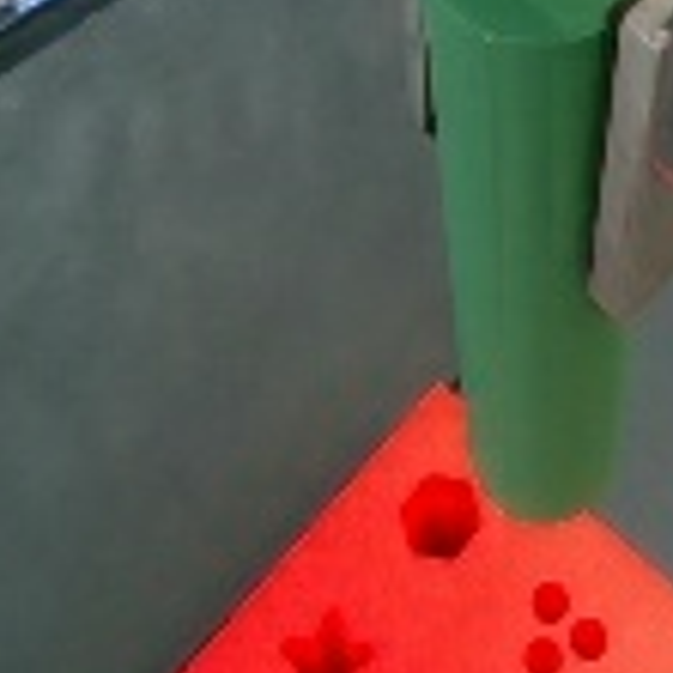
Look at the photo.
Find the real distance, not the image one, between the spot at (154, 397) and the spot at (378, 136).
a. 42.3 cm b. 15.1 cm c. 25.3 cm d. 70.9 cm
=> b
From this vantage point, how far off is the spot at (154, 397)?
a. 21.0 cm b. 94.2 cm c. 9.9 cm d. 44.5 cm
=> d
Estimate the camera's range to the spot at (112, 136).
a. 44.3 cm b. 15.9 cm c. 74.1 cm d. 26.5 cm
=> a
